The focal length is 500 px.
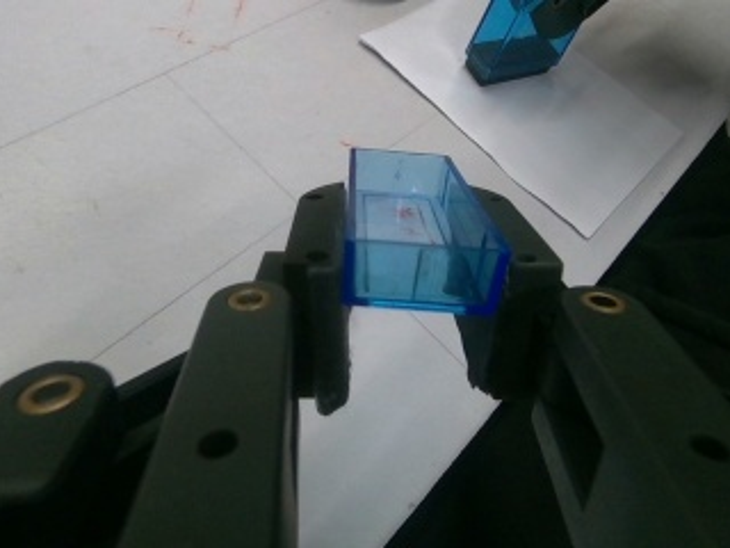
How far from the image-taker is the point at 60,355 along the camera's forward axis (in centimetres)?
15.9

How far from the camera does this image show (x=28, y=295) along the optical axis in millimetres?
166

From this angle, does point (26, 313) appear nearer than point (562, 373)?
No

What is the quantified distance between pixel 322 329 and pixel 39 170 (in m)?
0.161

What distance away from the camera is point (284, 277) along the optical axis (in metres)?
0.086

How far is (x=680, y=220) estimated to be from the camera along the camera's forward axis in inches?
12.72

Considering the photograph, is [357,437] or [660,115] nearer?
[357,437]

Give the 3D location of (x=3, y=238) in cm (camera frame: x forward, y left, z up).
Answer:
(17.2, 12.7, 1.2)

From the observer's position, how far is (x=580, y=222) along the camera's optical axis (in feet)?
0.758

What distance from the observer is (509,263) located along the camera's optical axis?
8.7 centimetres

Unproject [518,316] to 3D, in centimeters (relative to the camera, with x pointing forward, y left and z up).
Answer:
(8.9, -2.8, -0.8)

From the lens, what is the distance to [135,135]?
0.203 meters

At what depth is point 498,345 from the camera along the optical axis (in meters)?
0.091

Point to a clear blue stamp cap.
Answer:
(418,234)

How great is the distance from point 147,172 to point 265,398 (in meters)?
0.165

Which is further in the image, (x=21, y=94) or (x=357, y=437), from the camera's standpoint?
(x=21, y=94)

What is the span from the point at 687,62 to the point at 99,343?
1.183ft
